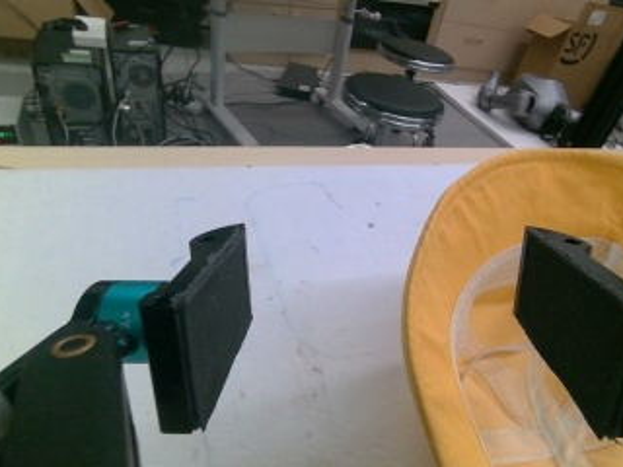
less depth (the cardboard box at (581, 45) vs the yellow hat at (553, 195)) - The yellow hat
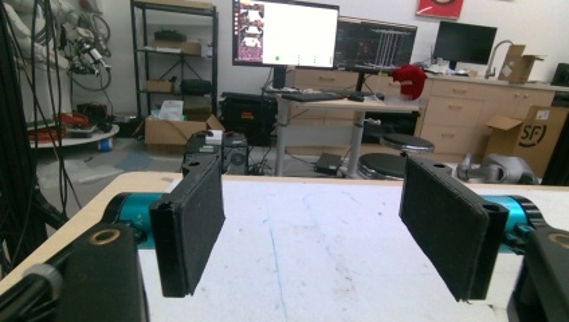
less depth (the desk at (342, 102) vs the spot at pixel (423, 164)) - The spot at pixel (423, 164)
